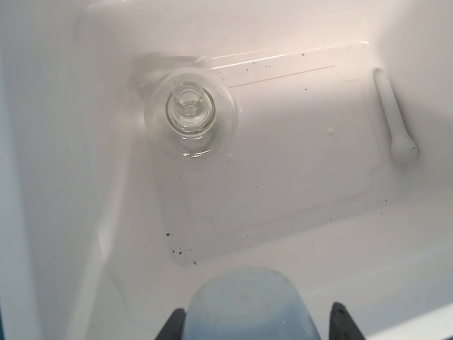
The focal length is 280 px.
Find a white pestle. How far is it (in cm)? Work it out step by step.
Location: (393, 115)
Opposite edges: (386, 72), (407, 162)
Apparent size = sqrt((407 - 386)^2 + (162 - 72)^2) = 92 px
Real size: about 9.6 cm
Distance = focal length * real size / apparent size = 280 * 9.6 / 92 = 29.2 cm
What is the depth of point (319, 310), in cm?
17.8
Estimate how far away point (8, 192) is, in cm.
11.9
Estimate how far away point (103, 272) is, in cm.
16.7
